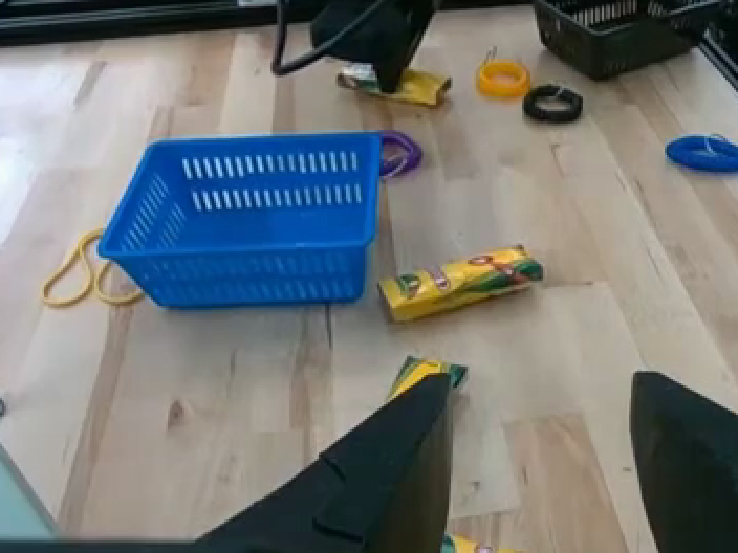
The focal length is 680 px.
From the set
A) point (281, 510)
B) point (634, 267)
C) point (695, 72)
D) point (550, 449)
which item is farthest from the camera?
point (695, 72)

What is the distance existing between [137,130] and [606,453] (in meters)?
0.461

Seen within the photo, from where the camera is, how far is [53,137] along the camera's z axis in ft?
1.978

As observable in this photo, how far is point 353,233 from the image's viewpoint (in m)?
0.472

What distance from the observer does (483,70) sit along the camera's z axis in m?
0.605

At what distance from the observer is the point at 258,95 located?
625mm

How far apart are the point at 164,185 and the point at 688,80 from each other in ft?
1.467

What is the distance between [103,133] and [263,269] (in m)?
0.278

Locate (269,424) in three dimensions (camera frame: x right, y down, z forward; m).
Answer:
(-0.051, 0.078, 0.372)

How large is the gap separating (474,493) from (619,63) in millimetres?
434

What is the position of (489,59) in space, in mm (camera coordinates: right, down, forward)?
(115, -206, 635)

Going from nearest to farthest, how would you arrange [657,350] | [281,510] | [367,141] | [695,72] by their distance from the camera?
1. [281,510]
2. [657,350]
3. [367,141]
4. [695,72]

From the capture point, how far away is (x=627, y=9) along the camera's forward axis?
2.286ft

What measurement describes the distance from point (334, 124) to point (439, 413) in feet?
1.684

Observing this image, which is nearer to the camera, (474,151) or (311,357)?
(311,357)

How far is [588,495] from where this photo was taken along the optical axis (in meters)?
0.316

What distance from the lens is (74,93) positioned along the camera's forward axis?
0.654 metres

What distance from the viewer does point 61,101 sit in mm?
646

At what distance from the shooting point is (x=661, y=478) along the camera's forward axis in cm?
8.7

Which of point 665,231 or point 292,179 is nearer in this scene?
point 665,231

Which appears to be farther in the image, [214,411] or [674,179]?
[674,179]

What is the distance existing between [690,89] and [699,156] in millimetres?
118

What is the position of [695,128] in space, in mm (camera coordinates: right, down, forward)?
(266, -122, 521)
